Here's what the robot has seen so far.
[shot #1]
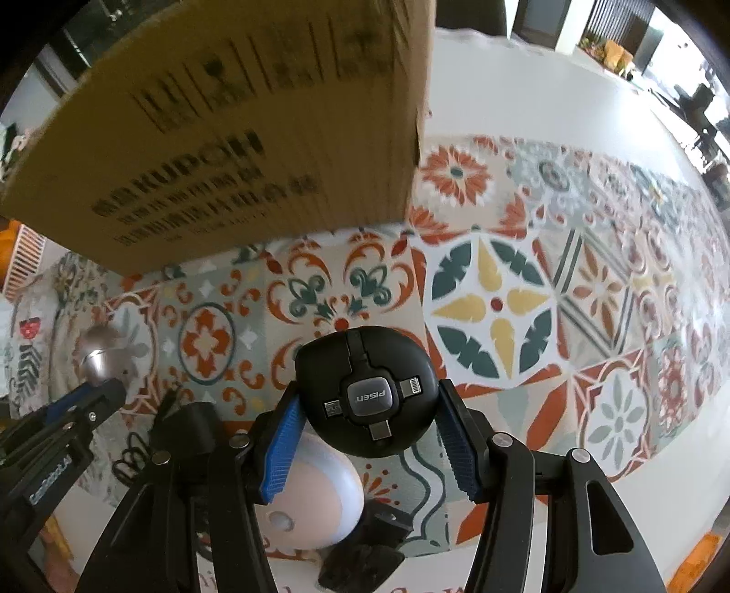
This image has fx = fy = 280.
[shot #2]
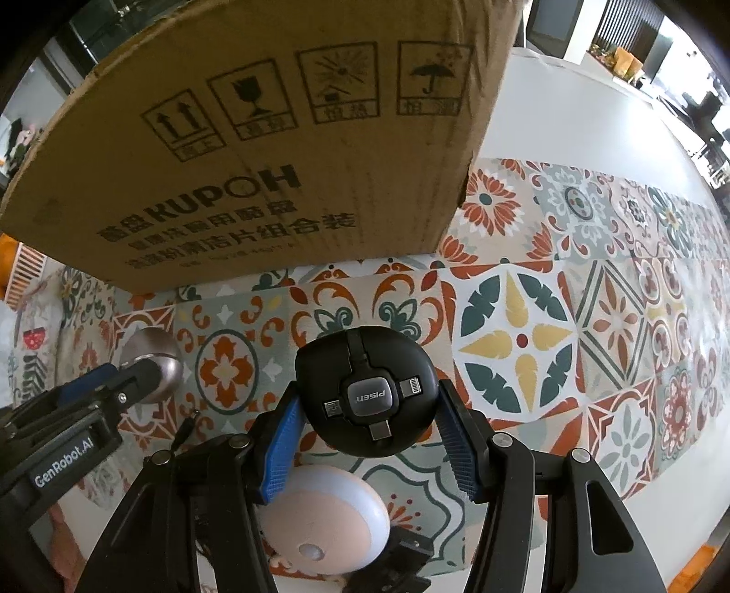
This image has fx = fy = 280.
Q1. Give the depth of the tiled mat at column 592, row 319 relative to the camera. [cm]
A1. 14.8 centimeters.

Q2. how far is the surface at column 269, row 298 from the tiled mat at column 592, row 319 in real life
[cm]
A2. 21.5 centimeters.

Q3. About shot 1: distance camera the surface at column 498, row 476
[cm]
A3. 6.2 centimeters.

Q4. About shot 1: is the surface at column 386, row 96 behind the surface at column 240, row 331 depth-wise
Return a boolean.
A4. False

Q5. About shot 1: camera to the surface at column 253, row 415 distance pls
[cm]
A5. 14.7 centimeters.

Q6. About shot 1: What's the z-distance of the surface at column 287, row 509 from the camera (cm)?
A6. 10.3 centimeters.

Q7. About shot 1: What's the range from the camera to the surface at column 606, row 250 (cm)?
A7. 15.7 centimeters.

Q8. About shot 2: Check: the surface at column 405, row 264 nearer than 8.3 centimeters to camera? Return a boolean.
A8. False

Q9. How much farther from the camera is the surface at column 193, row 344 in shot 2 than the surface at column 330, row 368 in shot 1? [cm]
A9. 6.0 centimeters.

